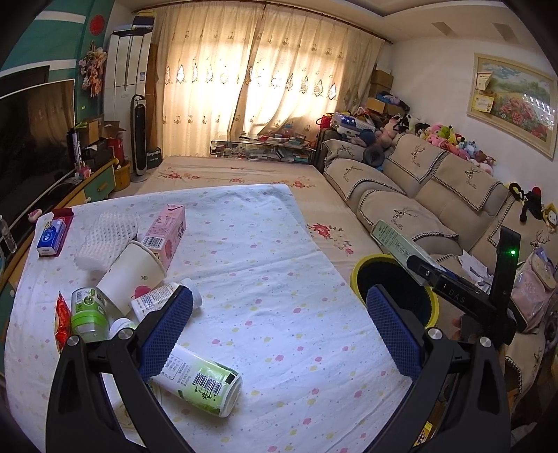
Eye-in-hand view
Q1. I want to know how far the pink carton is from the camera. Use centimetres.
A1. 29.7

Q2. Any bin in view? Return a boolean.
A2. true

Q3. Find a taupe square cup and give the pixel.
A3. not visible

